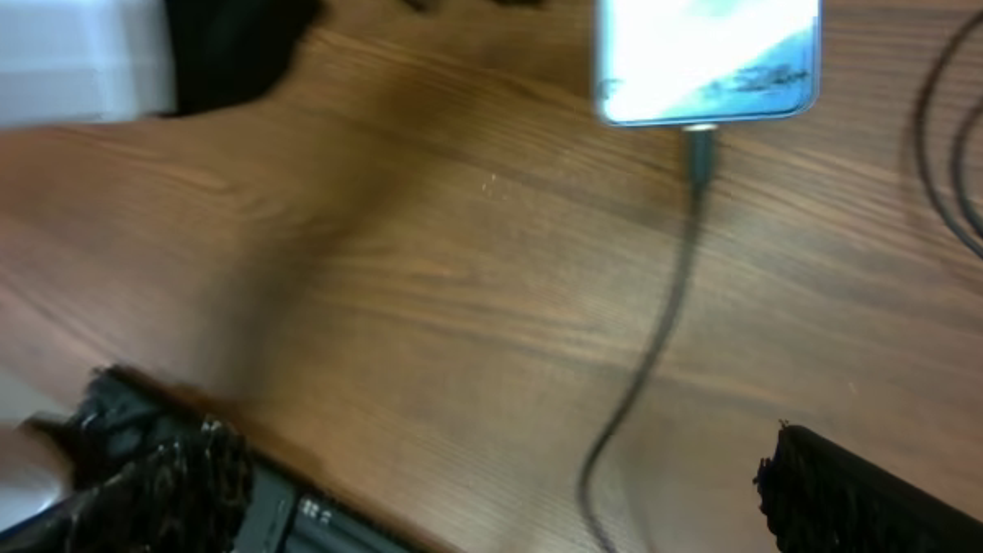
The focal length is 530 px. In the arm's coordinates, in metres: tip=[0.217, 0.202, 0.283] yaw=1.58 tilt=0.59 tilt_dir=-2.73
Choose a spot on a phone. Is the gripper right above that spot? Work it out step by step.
Phone: pixel (709, 26)
Where the gripper would land: (622, 348)
Gap right in the image ≈ 0.045 m
Gap up in the image ≈ 0.127 m
Image right, in the arm's axes = (cos(yaw), sin(yaw)) = (cos(1.58), sin(1.58)) = (-0.009, 1.000)
Image up, in the arm's axes = (-sin(yaw), cos(yaw)) = (-1.000, -0.009)
Move = gap right · image right + gap up · image up = 0.045 · (-0.009, 1.000) + 0.127 · (-1.000, -0.009) = (-0.127, 0.044) m
New position = tip + move = (0.217, 0.202) + (-0.127, 0.044) = (0.090, 0.246) m
Length of the move = √((-0.127)² + 0.044²) = 0.134 m
Lined up (within 0.02 m)? 0.134 ≥ 0.02, so no
